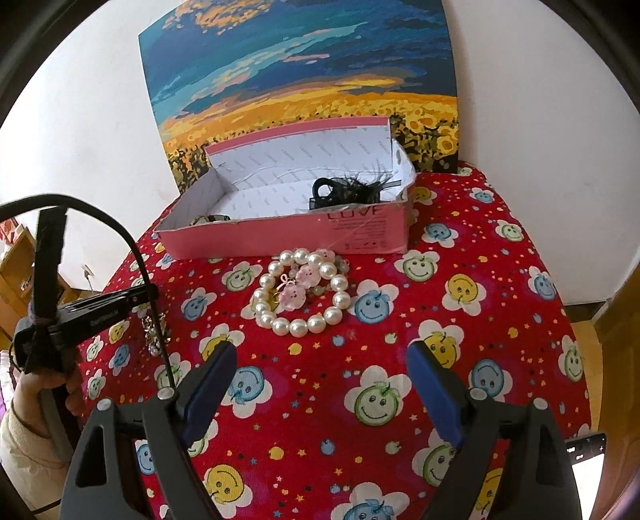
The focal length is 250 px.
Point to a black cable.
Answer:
(138, 251)

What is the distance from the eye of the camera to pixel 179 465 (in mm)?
39

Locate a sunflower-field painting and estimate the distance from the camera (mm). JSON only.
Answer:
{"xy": [303, 80], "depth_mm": 260}

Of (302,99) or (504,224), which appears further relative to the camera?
(302,99)

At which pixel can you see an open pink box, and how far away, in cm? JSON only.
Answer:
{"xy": [287, 236], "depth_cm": 21.3}

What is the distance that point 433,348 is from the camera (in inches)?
5.85

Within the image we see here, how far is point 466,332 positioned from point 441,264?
0.223 feet

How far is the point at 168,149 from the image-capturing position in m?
0.352

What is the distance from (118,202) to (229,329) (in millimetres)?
686

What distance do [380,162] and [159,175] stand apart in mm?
498

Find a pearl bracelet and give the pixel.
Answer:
[303, 296]

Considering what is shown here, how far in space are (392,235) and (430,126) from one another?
21.4 cm

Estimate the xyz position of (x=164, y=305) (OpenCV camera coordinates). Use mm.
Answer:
(-171, 30, 227)

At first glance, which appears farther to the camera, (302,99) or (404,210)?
(302,99)

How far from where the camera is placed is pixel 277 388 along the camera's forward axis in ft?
0.491

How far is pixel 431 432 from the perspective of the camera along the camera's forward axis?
0.364 feet

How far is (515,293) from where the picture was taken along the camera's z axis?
157 millimetres

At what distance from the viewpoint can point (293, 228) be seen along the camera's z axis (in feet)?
0.668

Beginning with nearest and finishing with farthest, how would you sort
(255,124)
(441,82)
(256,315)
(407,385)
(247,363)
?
(407,385) → (247,363) → (256,315) → (441,82) → (255,124)

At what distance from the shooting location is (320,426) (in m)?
0.128

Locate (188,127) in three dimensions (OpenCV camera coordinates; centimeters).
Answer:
(-23.1, -26.0, 32.2)
